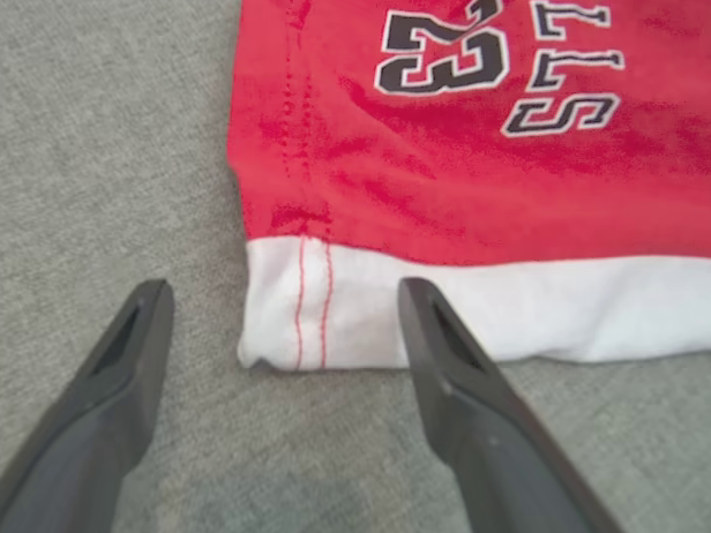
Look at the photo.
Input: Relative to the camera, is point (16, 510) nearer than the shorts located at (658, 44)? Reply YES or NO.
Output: YES
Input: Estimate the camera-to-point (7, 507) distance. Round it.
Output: approximately 6 cm
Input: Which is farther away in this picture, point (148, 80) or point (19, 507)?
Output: point (148, 80)
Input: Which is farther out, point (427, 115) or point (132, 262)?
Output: point (427, 115)
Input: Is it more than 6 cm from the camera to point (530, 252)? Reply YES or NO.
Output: YES
